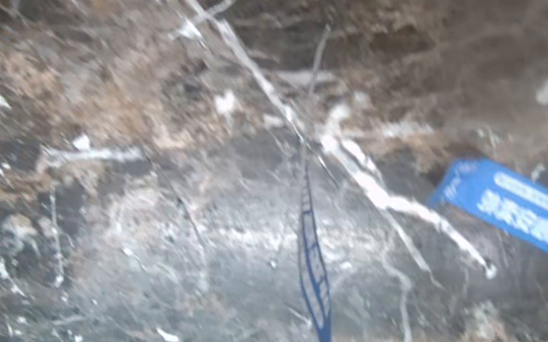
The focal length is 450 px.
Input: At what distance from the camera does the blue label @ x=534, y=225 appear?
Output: 15.2 centimetres, roughly.
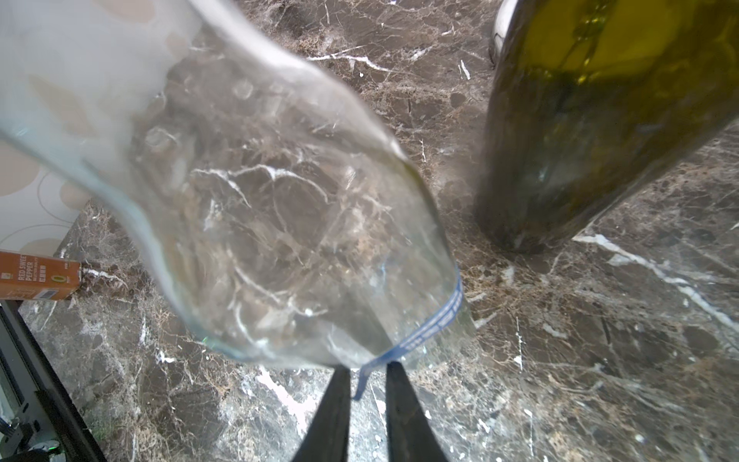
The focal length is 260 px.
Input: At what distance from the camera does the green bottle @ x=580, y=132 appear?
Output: 8.2 centimetres, roughly.
